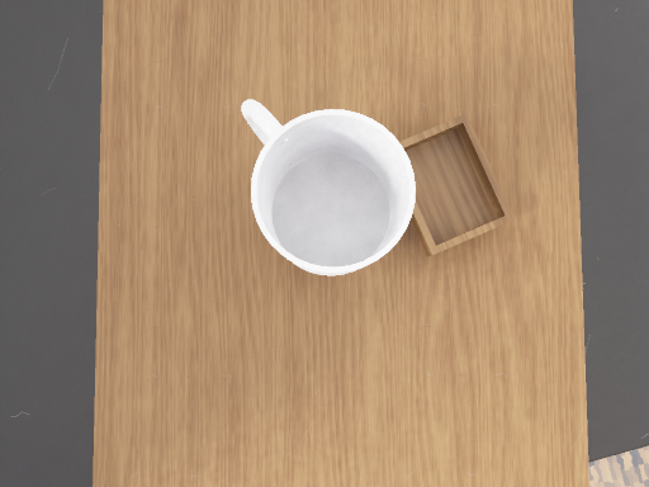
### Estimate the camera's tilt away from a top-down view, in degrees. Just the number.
4

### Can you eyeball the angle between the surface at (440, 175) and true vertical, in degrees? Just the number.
90

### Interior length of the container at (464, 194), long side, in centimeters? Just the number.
7

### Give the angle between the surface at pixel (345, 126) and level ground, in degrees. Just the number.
90

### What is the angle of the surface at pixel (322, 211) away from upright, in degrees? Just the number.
90

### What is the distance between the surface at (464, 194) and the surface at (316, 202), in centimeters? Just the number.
10

